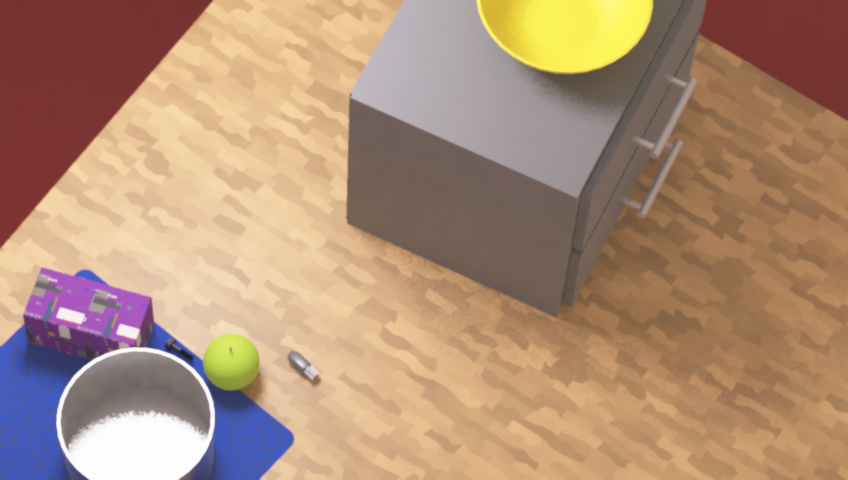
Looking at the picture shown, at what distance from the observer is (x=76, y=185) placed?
339.2cm

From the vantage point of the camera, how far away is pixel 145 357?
3.205m

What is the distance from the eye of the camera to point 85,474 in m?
3.121

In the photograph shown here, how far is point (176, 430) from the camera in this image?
3.248m

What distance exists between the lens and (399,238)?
335.1 cm

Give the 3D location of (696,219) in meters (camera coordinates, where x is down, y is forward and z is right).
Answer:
(-0.024, 3.401, 0.319)

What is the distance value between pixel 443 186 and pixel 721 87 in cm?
46.0

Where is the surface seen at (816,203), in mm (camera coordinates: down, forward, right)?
(-43, 3417, 462)

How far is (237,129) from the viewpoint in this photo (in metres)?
3.435

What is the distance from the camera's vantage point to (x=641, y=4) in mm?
3147

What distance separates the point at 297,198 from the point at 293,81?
0.159 meters

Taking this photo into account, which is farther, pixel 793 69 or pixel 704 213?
pixel 793 69

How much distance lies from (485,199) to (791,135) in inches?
18.60

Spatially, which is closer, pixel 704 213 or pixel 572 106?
pixel 572 106

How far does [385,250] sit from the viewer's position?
336.7cm

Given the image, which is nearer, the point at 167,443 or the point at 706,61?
the point at 167,443

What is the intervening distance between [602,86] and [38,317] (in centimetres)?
67.7
